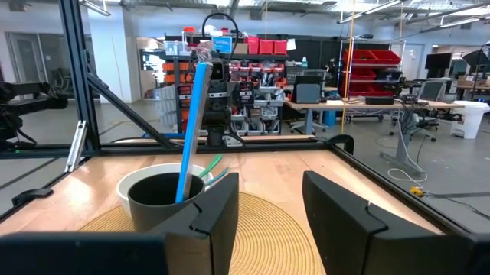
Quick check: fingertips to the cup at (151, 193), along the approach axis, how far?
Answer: Around 13.9 cm to go.
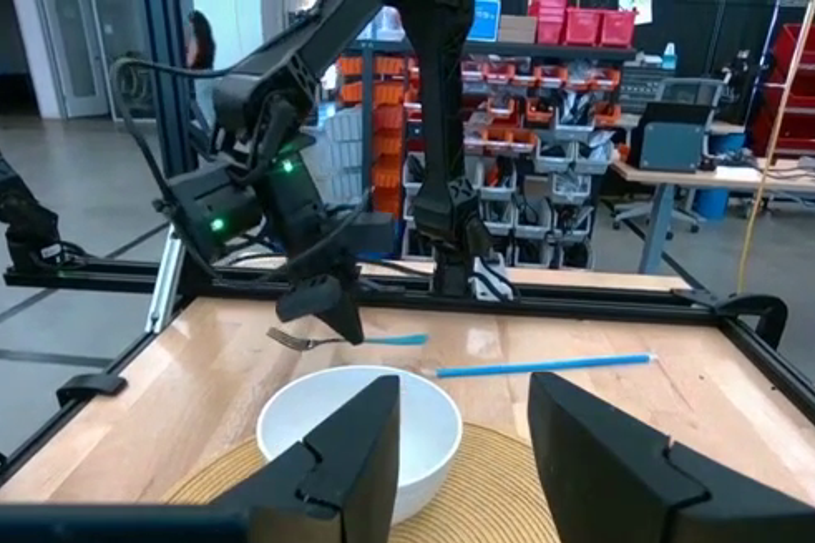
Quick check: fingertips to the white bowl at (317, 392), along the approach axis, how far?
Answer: Around 29.8 cm to go.
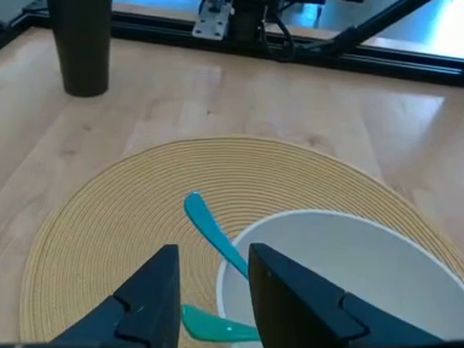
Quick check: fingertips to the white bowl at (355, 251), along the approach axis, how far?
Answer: Around 14.1 cm to go.
